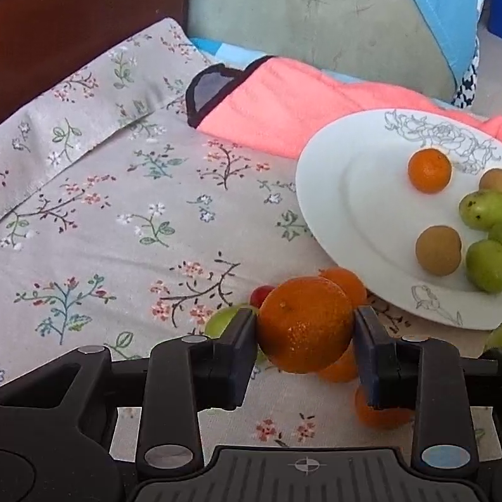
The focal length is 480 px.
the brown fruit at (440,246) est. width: 1 in
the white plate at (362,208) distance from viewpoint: 12 in
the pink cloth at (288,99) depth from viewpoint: 15 in
